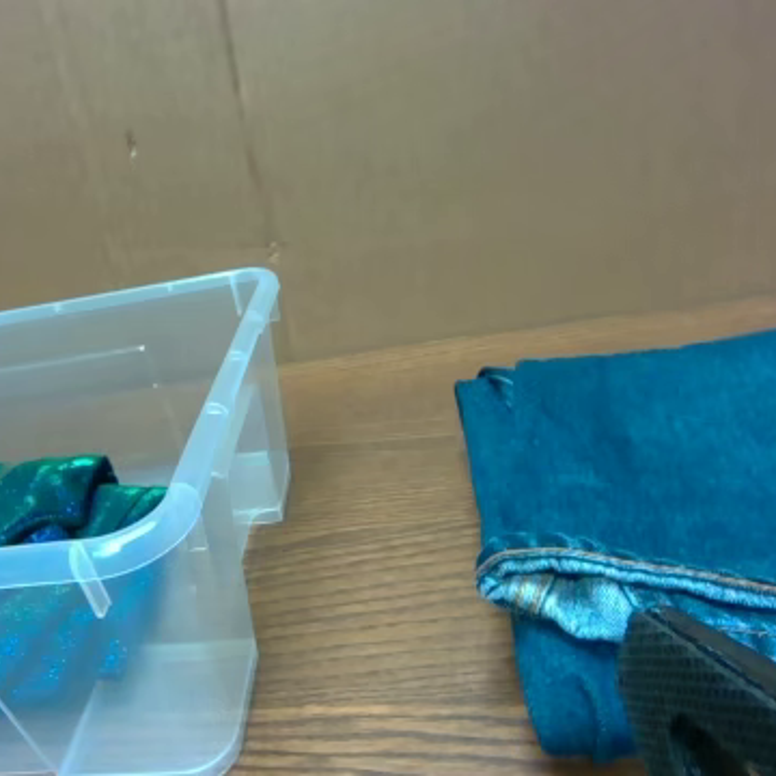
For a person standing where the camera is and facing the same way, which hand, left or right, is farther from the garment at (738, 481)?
Left.
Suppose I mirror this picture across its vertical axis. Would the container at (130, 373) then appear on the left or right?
Right.
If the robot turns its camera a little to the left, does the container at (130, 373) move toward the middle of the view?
Yes.
